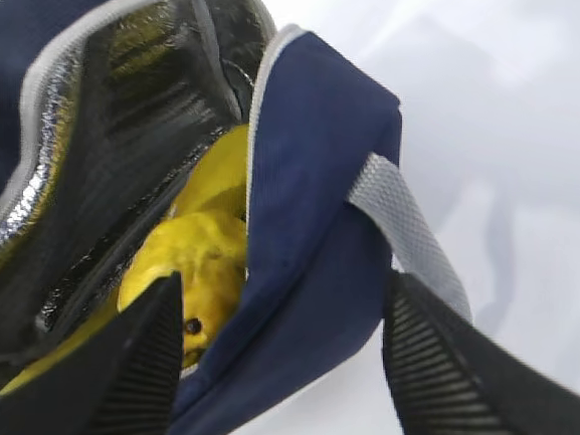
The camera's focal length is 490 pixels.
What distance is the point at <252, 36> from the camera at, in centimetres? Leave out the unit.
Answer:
26.0
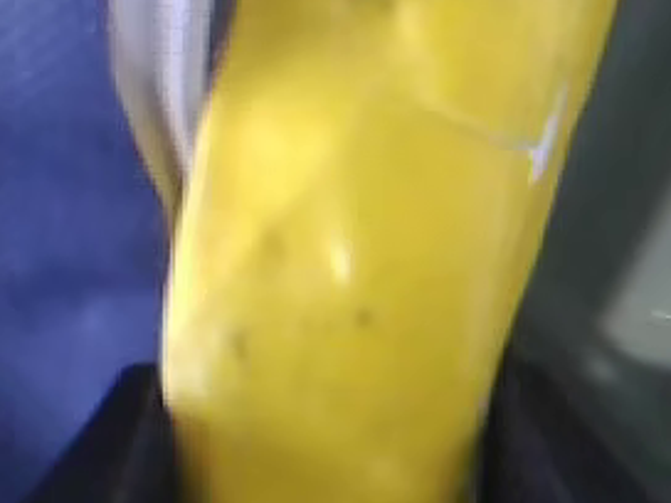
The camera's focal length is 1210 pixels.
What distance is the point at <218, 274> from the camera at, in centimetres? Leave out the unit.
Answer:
9.8
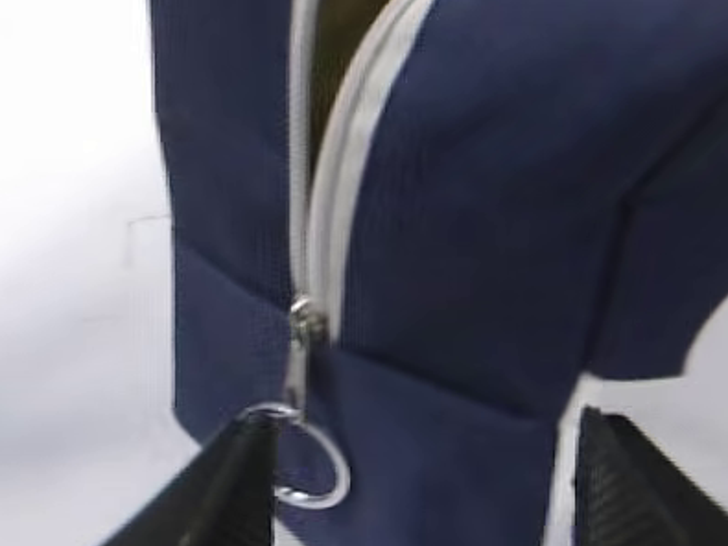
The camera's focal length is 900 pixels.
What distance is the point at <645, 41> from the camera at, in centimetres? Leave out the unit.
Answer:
12.7
